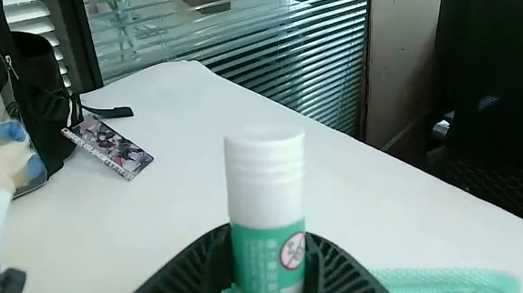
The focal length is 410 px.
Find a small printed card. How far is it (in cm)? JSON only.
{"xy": [106, 146], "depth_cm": 51.4}
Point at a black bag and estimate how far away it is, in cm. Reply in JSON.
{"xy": [28, 81], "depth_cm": 43.8}
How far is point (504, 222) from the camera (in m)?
0.466
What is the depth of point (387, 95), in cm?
156.6
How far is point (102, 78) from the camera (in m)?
0.715
